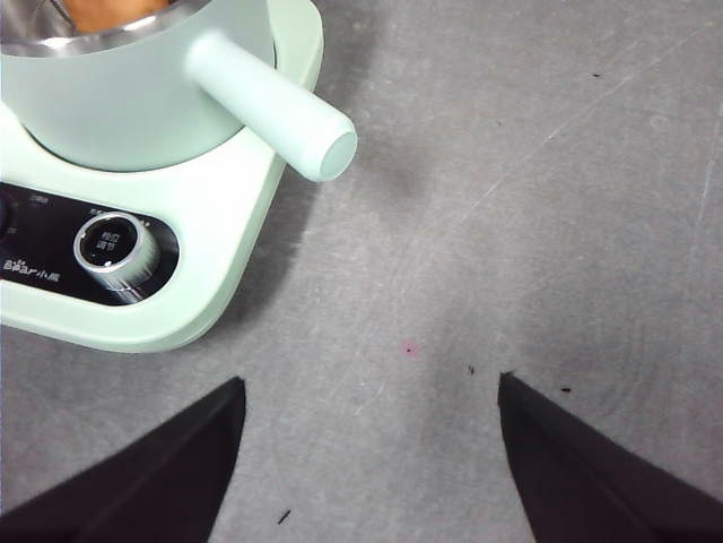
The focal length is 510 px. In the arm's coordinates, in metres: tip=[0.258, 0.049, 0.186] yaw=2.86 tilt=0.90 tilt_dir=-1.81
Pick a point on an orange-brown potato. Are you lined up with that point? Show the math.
Orange-brown potato: pixel (86, 19)
Spot straight below the gripper: (385, 487)
Gap right in the picture ≈ -0.142 m
Gap up in the picture ≈ 0.194 m
Picture right, in the arm's axes = (cos(yaw), sin(yaw)) = (cos(2.86), sin(2.86)) = (-0.961, 0.278)
Picture up, in the arm's axes = (-sin(yaw), cos(yaw)) = (-0.278, -0.961)
Move = gap right * picture right + gap up * picture up = -0.142 * (-0.961, 0.278) + 0.194 * (-0.278, -0.961) = (0.083, -0.226) m
Goal = tip + move = (0.258, 0.049) + (0.083, -0.226) = (0.341, -0.177) m
Length of the move = sqrt(0.083^2 + (-0.226)^2) = 0.241 m
Lined up (within 0.02 m)? 0.241 >= 0.02, so no
